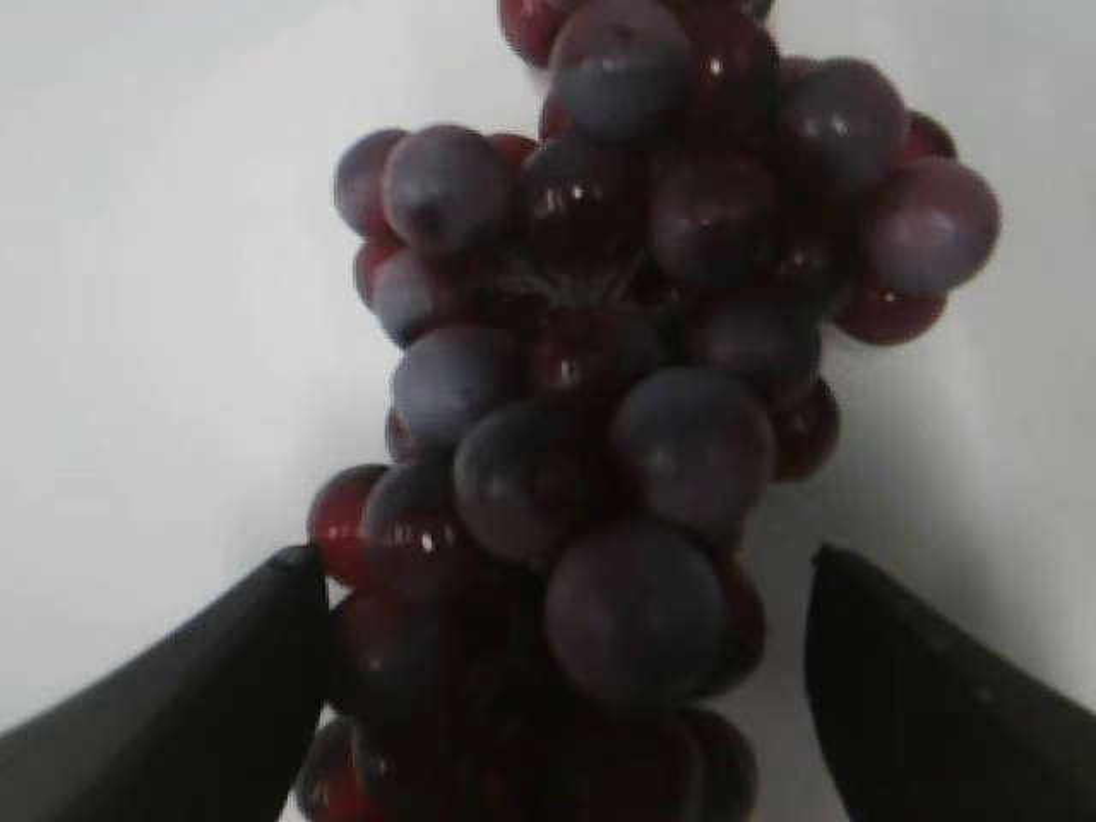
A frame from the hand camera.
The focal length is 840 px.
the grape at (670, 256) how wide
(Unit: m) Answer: ~0.016 metres
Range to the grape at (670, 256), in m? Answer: ~0.105 metres
